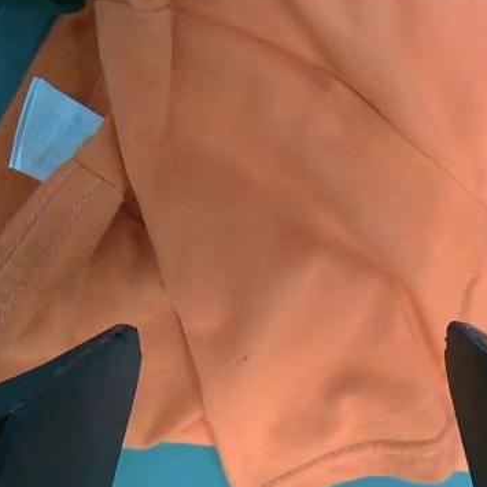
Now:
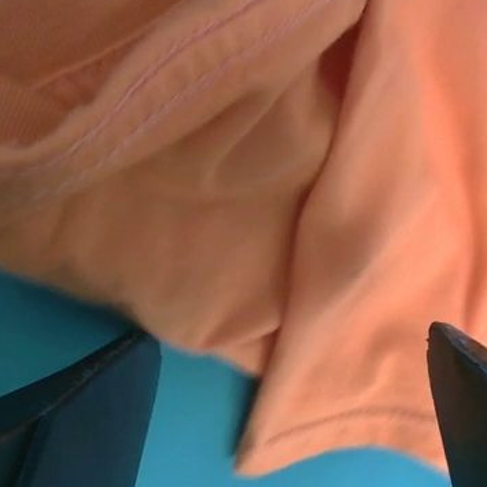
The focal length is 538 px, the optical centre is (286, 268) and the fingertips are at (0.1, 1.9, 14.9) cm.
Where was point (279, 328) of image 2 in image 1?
[203, 415]
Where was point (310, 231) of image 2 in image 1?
[191, 340]
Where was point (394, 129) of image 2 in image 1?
[219, 240]
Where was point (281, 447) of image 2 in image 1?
out of view
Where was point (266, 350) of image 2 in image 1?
[207, 430]
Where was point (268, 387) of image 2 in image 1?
[224, 455]
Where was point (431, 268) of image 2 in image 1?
[353, 316]
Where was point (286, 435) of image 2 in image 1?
[271, 484]
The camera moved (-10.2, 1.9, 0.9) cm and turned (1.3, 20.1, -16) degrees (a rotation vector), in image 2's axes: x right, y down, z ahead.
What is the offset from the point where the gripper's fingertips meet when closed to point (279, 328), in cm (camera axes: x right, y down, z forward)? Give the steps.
Same point in image 1: (203, 415)
Lens distortion: small
With the camera's turn undone = (203, 415) rotated by (-1.3, -20.1, 16) degrees = (-57, 388)
Parallax in x = -57 − 279 = -336 px
Pixels from centre = -57 − 286 = -343 px
Depth = (focal length × move right − pixels from centre × move ahead) / parallax = (538 × (-10.2) − (-343) × 0.9) / (-336) = (-5487.6 − (-308.7)) / (-336) = -5178.9 / (-336) = 15.4 cm
Right of the camera = (x − centre x) × depth / focal length = (279 − 286) × 15.4 / 538 = -0.2 cm
Down from the camera = (y − centre y) × depth / focal length = (328 − 268) × 15.4 / 538 = 1.7 cm
From the fingertips = (right, down, depth) − fingertips = (-0.2, 1.7, 15.4) − (0.1, 1.9, 14.9) = (-0.3, -0.2, 0.5) cm
Is that point where the fingertips would close? yes
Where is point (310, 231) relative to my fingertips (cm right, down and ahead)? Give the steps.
Same point in image 1: (191, 340)
Lens distortion: small
With the camera's turn undone = (191, 340) rotated by (-1.3, -20.1, 16) degrees = (-46, 301)
Parallax in x = -46 − 310 = -356 px
Pixels from centre = -46 − 286 = -332 px
Depth = (focal length × move right − pixels from centre × move ahead) / parallax = (538 × (-10.2) − (-332) × 0.9) / (-356) = (-5487.6 − (-298.8)) / (-356) = -5188.8 / (-356) = 14.6 cm
Right of the camera = (x − centre x) × depth / focal length = (310 − 286) × 14.6 / 538 = 0.7 cm
Down from the camera = (y − centre y) × depth / focal length = (231 − 268) × 14.6 / 538 = -1.0 cm
From the fingertips = (right, down, depth) − fingertips = (0.7, -1.0, 14.6) − (0.1, 1.9, 14.9) = (0.6, -2.9, -0.3) cm
Is that point where the fingertips would close? no
